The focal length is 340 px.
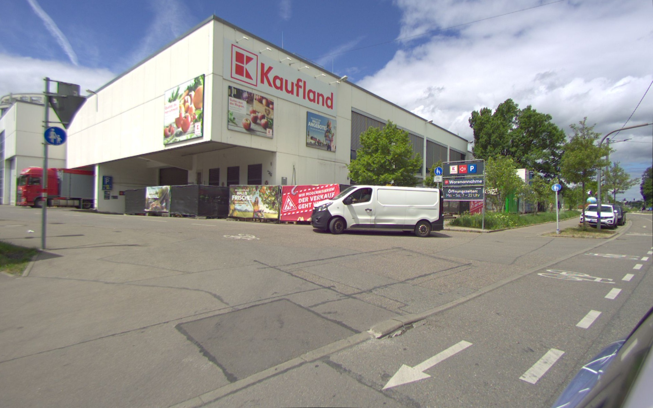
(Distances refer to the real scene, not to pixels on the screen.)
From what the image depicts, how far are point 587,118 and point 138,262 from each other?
71.0 ft

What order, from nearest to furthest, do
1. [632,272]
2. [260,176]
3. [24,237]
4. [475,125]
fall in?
[632,272]
[24,237]
[260,176]
[475,125]

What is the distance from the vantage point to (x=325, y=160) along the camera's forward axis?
2700 cm

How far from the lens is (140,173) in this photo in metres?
35.7

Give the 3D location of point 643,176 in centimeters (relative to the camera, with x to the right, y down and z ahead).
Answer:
(3369, -240, 3544)

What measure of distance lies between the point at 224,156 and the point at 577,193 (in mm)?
50509

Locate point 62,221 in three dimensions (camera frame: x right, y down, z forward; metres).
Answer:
(-10.38, 0.84, 13.52)

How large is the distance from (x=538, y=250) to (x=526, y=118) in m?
47.6

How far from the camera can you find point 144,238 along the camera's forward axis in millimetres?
9559

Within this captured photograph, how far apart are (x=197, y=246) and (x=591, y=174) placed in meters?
20.5

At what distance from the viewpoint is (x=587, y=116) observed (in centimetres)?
1791

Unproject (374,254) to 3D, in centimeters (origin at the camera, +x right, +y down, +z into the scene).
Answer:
(135, 135, 872)

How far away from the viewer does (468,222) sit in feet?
61.6

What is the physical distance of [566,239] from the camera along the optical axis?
14.1m

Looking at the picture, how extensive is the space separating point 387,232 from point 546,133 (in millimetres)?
46510

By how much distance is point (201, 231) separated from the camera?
11527 millimetres

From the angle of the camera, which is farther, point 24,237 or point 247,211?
point 247,211

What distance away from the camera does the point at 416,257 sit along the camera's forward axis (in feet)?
28.5

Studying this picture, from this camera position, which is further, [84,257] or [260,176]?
[260,176]

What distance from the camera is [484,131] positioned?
170ft

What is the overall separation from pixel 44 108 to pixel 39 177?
1106cm

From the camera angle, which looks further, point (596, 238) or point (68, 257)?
point (596, 238)

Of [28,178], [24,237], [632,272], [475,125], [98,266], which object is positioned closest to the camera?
[98,266]
